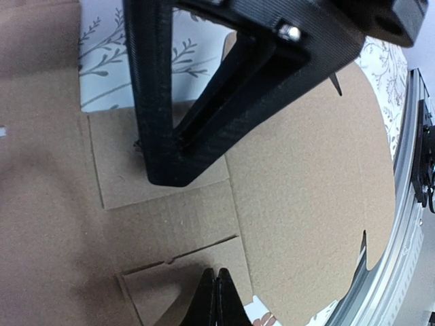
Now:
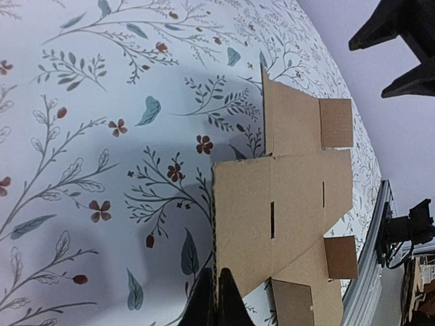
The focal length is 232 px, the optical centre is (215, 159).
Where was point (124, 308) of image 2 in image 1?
out of view
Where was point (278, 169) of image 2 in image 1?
out of view
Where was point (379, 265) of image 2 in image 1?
[419, 204]
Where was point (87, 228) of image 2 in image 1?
out of view
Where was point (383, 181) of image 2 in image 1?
[412, 71]
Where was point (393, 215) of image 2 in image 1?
[433, 120]
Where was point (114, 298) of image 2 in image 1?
out of view
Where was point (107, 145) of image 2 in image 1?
out of view
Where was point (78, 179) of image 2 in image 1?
out of view
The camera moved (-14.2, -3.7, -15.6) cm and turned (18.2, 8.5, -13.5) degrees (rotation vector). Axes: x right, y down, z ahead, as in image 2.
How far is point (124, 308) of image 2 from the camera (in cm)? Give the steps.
Same point in image 1: out of view, so can't triangulate
Estimated depth ≈ 11.0 cm
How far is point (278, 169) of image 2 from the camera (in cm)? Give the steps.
Same point in image 1: out of view, so can't triangulate
Estimated depth ≈ 17.0 cm
